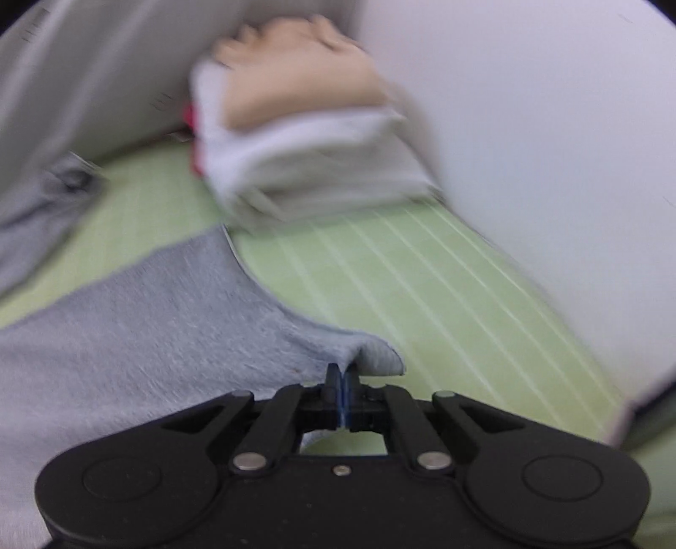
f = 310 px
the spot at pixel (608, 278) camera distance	20 cm
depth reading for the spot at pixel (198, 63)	34 cm
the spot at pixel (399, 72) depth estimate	35 cm
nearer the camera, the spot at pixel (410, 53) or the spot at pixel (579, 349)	the spot at pixel (579, 349)
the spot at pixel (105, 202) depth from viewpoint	31 cm
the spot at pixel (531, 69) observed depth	20 cm
